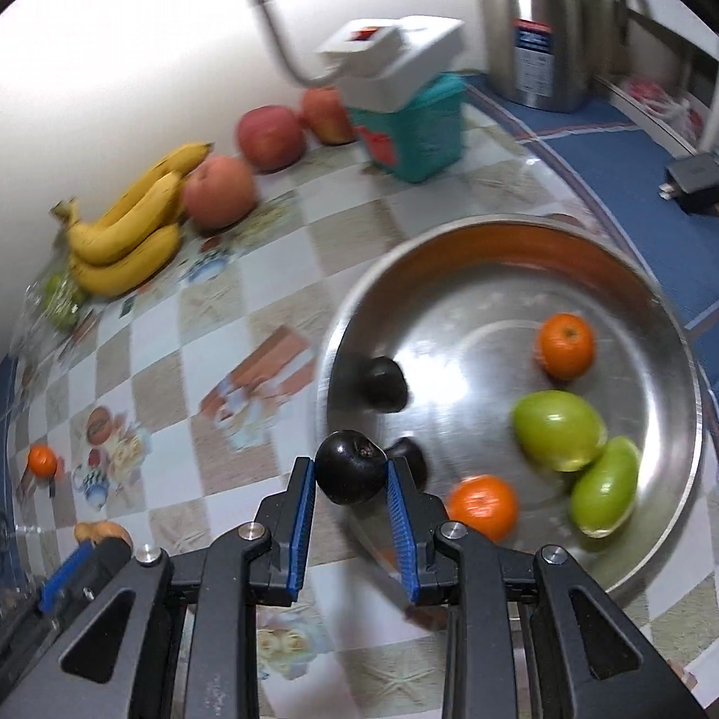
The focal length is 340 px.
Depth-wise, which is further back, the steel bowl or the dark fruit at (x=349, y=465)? The steel bowl
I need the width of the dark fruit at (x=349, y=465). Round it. 1 inch
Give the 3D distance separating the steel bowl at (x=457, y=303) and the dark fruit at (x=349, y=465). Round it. 5 inches
